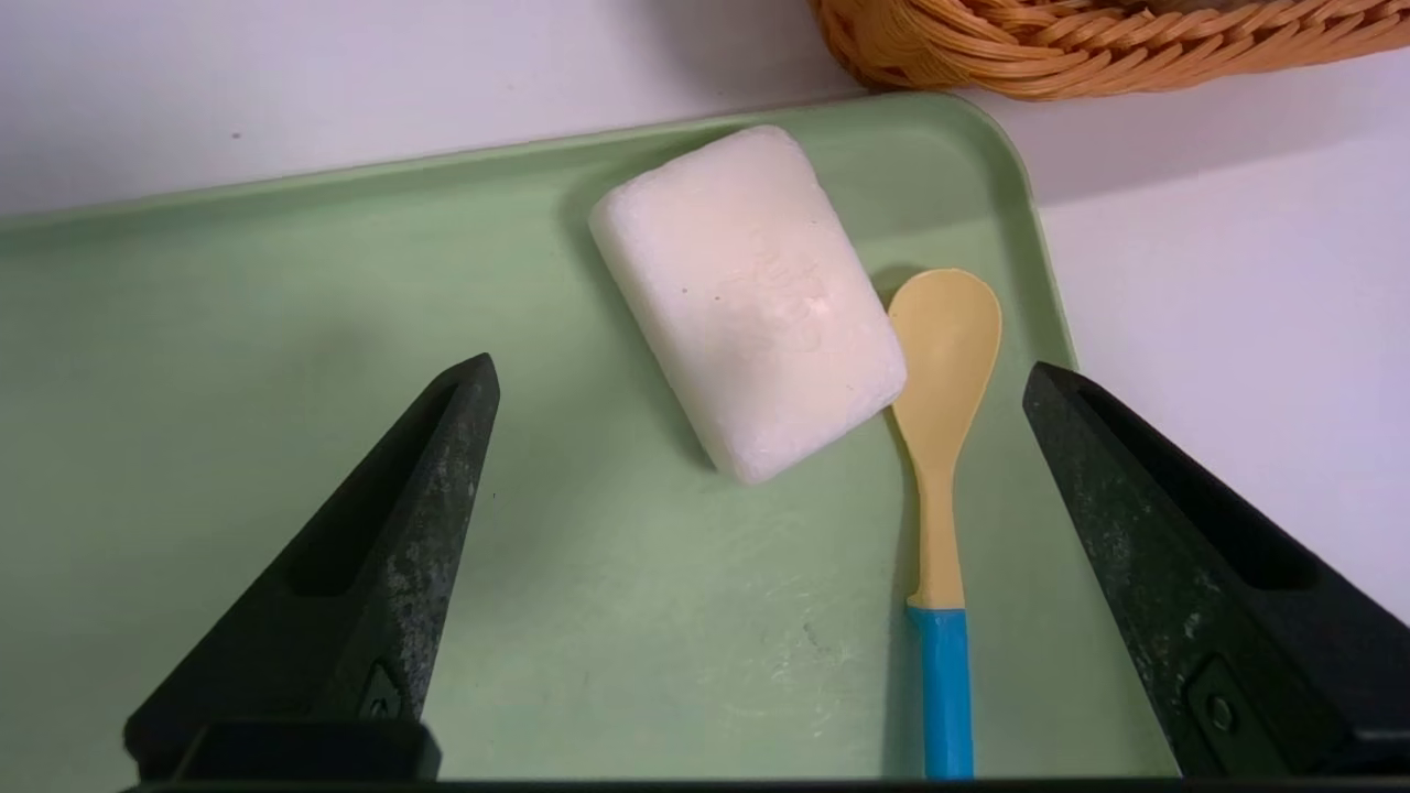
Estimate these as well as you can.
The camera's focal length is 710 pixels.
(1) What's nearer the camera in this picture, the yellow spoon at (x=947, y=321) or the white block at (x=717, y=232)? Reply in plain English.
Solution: Of the yellow spoon at (x=947, y=321) and the white block at (x=717, y=232), the one in front from the camera's view is the white block.
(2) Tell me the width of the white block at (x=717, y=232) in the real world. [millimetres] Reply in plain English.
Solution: Measured across, the white block at (x=717, y=232) comes to 61 mm.
